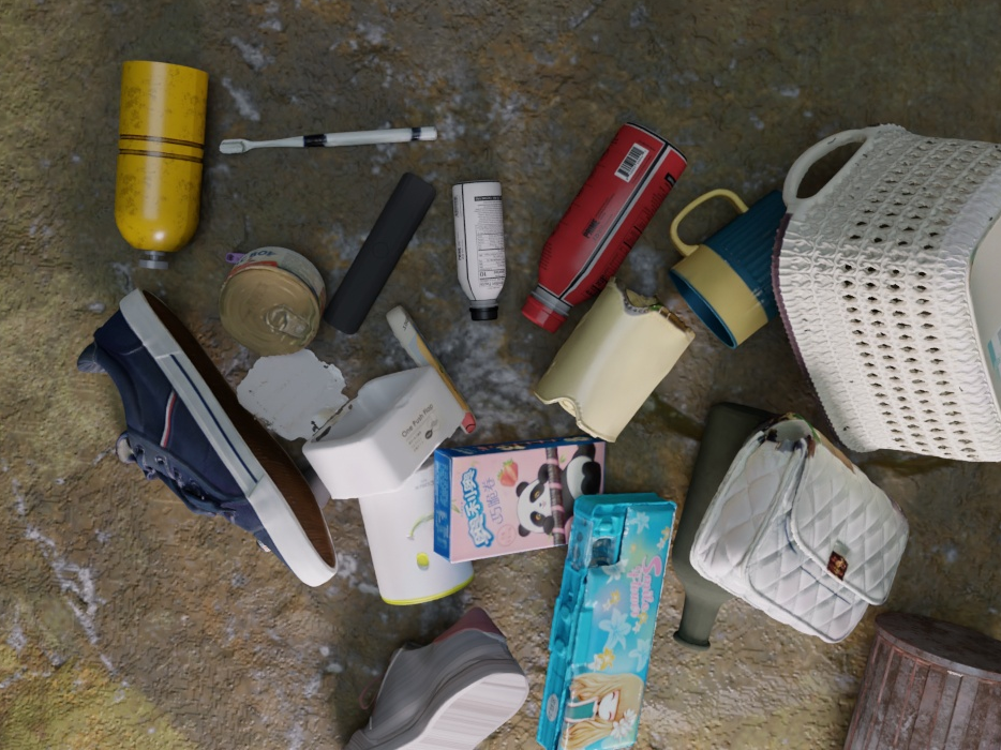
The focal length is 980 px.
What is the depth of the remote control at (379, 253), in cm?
84.3
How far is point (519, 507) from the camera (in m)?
0.798
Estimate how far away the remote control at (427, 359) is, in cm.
84.1
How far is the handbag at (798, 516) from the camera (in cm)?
76.9
